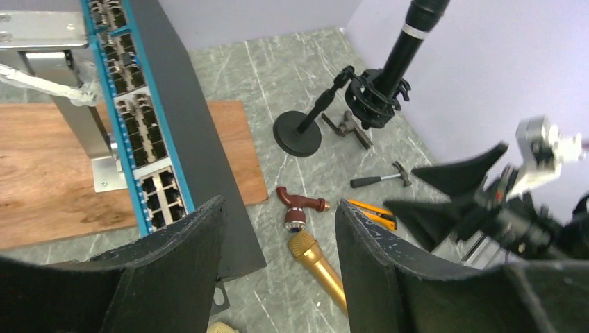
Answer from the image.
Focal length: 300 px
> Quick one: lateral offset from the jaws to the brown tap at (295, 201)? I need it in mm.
Right: 7 mm
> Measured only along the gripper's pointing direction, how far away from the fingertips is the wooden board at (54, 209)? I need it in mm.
132 mm
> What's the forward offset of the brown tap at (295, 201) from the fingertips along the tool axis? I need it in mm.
225 mm
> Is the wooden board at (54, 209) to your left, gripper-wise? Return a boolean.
True
